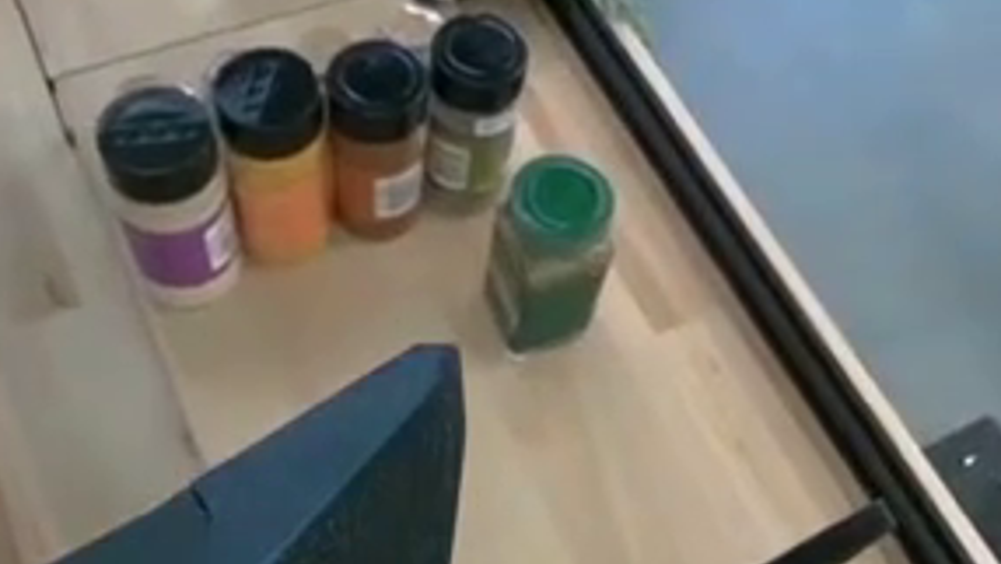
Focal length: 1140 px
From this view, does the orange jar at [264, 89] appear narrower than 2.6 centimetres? Nope
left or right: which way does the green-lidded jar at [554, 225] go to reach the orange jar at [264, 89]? Left
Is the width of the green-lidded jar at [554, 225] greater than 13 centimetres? Nope
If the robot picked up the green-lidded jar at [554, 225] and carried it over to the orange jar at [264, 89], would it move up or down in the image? Up
